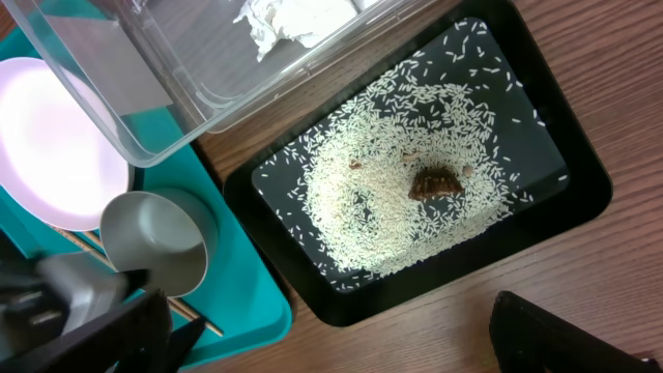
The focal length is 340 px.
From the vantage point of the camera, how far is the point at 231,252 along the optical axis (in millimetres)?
375

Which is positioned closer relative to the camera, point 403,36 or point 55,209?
point 403,36

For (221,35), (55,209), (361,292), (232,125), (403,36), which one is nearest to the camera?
(403,36)

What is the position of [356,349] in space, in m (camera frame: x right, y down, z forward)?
(0.033, 0.192, 0.391)

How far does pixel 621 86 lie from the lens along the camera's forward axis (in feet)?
0.821

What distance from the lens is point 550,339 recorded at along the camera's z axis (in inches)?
2.77

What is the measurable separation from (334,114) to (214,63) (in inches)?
4.64

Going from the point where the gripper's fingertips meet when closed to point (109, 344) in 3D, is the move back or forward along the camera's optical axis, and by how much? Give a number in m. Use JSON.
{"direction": "back", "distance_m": 0.025}

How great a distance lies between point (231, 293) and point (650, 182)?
16.37 inches

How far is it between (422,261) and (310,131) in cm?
16.8

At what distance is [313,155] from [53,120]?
288 mm

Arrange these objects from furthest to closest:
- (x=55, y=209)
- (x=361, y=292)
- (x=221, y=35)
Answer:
(x=55, y=209) > (x=361, y=292) > (x=221, y=35)

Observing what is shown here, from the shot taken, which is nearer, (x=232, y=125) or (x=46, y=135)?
(x=232, y=125)

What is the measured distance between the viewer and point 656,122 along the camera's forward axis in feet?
0.832

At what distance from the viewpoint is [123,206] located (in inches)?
13.63

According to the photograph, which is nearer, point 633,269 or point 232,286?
point 633,269

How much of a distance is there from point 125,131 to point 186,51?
0.108m

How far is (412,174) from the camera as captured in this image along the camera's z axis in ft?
0.992

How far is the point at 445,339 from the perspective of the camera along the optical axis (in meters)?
0.360

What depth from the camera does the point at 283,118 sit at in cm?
31.2

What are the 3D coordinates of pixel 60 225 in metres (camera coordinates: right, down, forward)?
(-0.307, 0.046, 0.381)

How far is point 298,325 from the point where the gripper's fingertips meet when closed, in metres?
0.331

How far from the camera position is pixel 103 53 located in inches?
10.00

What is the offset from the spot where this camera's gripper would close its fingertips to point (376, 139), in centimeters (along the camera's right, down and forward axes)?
(4.3, -7.5, 20.4)

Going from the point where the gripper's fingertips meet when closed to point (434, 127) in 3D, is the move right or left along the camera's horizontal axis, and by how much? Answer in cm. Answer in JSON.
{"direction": "right", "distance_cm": 9.0}

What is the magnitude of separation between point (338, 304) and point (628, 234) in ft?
0.885

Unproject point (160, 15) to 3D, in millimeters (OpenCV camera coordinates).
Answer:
(-151, -153, 299)
